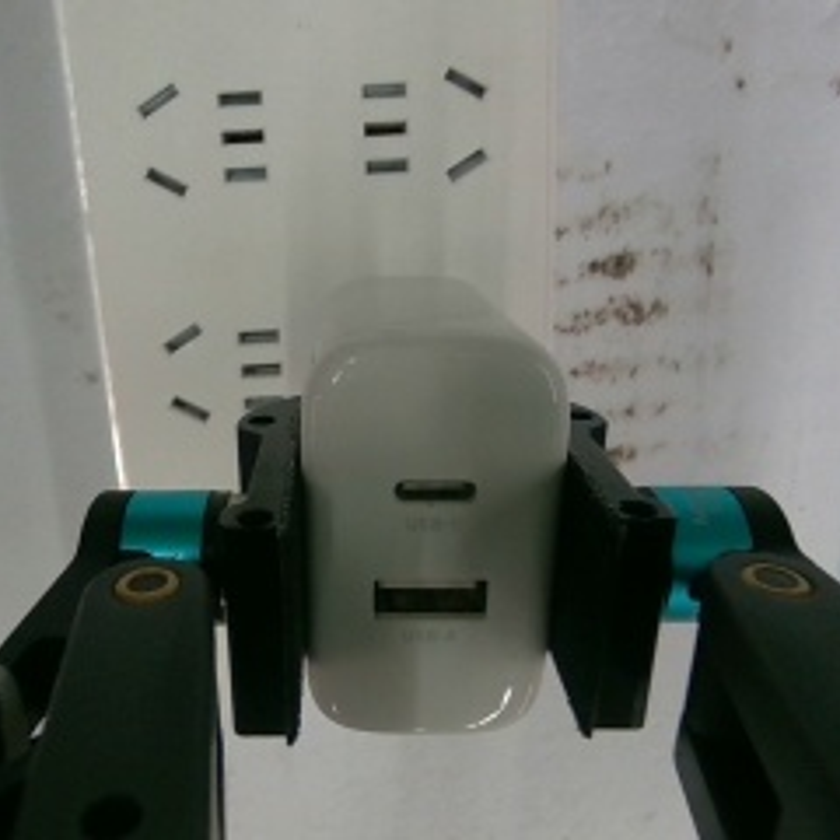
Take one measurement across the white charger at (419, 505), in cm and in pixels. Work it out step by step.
Real size ≈ 2.9 cm
Edges: (309, 505), (558, 505)
Size in pixels = 558 - 309 = 249 px
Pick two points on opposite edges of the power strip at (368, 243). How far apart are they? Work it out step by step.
Real size ≈ 8.3 cm
Edges: (96, 243), (551, 243)
Size in pixels = 551 - 96 = 455 px
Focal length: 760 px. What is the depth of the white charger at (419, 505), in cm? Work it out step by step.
Depth = focal length × real size / size in pixels = 760 × 2.9 / 249 = 8.9 cm
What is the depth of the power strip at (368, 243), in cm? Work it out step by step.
Depth = focal length × real size / size in pixels = 760 × 8.3 / 455 = 13.9 cm
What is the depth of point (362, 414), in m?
0.08
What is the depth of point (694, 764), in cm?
7.2
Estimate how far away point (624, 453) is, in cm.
18.0
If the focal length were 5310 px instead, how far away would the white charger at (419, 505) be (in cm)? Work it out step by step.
Depth = focal length × real size / size in pixels = 5310 × 2.9 / 249 = 61.8 cm
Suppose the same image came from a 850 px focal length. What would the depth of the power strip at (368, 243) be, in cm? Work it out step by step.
Depth = focal length × real size / size in pixels = 850 × 8.3 / 455 = 15.5 cm
